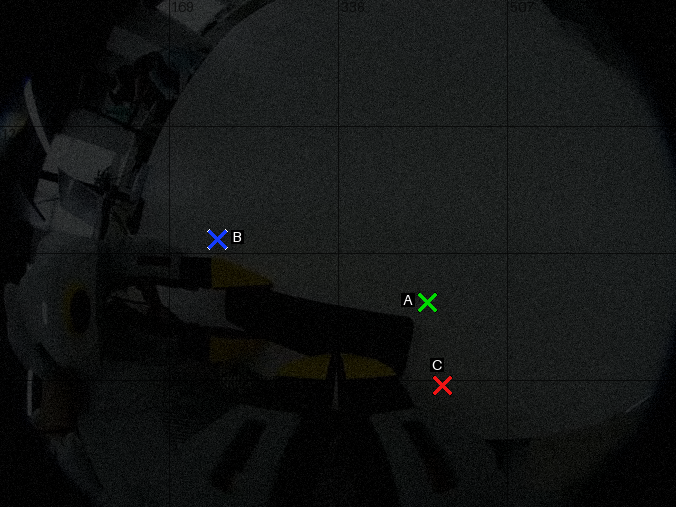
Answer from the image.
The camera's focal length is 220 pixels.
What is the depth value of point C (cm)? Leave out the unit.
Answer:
10.7
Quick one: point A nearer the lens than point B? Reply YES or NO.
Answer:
YES.
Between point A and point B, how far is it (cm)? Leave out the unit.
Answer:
20.7
